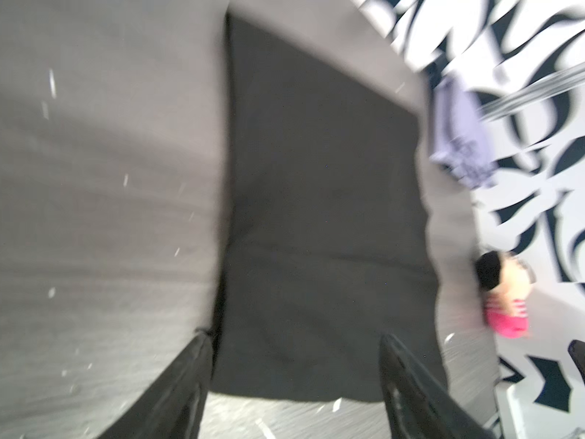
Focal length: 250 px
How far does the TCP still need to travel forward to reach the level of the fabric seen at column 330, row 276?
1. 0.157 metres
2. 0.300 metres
1. 0.157 metres
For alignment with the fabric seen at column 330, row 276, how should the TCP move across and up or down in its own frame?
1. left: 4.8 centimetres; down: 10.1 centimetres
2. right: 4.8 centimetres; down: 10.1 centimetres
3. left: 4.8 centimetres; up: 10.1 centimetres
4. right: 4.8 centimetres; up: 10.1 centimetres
2. right: 4.8 centimetres; down: 10.1 centimetres
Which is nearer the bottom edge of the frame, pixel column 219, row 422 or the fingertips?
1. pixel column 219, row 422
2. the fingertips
1. pixel column 219, row 422
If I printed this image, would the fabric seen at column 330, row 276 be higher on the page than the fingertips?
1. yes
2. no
1. yes
